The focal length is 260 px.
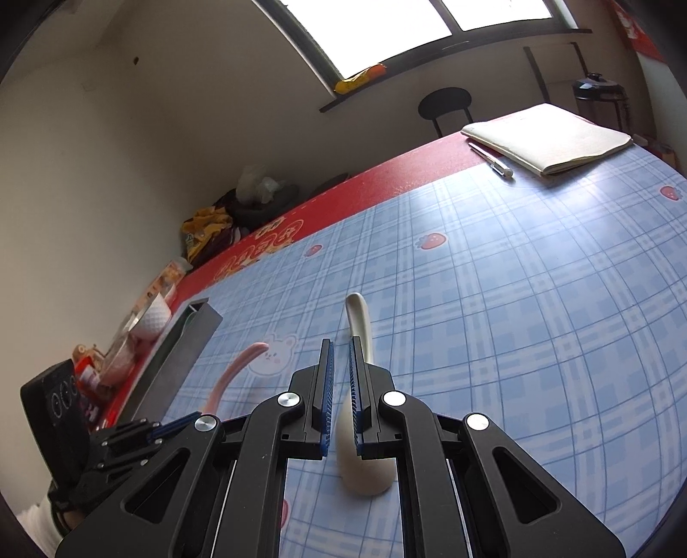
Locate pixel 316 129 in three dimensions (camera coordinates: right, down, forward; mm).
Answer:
(-107, -740, 1102)

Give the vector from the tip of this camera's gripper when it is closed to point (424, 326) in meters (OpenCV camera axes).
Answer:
(0.056, -0.009, 0.042)

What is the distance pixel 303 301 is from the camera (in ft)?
0.938

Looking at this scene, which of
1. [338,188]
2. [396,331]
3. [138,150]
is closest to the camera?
[396,331]

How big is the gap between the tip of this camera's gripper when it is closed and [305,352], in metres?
0.099

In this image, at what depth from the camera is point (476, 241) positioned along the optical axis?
0.197 metres

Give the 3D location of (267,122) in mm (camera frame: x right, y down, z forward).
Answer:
(-355, -811, 1105)

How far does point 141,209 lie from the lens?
37.04 inches

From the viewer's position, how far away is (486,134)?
0.304m

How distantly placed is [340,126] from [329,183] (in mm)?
290

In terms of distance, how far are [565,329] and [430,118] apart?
1.119 metres

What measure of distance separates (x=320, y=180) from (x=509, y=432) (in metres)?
1.339

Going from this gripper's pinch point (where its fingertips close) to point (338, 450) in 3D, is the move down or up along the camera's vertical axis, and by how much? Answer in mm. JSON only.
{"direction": "down", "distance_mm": 54}

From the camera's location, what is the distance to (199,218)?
1.090 metres

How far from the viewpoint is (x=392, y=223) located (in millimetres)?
299

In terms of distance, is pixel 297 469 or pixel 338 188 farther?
pixel 338 188

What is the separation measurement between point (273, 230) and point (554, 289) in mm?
556

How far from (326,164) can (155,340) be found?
1.068 meters

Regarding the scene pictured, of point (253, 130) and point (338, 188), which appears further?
point (253, 130)

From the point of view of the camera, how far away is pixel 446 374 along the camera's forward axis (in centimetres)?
13.7

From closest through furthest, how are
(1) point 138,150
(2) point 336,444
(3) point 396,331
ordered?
(2) point 336,444 → (3) point 396,331 → (1) point 138,150

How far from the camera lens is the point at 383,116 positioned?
1004 mm

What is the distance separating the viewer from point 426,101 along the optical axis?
86.5 centimetres

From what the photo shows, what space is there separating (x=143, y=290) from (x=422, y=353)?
114.1 cm

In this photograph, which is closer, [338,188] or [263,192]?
[338,188]

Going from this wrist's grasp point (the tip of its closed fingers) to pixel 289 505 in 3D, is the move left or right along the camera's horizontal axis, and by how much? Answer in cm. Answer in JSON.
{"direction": "left", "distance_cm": 3.2}

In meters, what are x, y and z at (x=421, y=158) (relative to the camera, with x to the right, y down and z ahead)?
(0.143, -0.220, 0.408)
